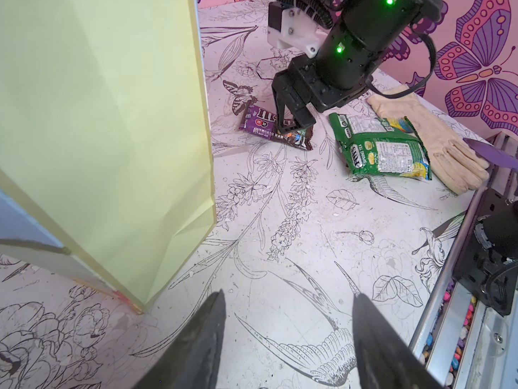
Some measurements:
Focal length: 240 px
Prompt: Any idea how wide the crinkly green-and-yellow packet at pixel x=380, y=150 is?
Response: Around 14.5 centimetres.

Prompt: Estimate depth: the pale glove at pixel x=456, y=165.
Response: Around 44.1 centimetres.

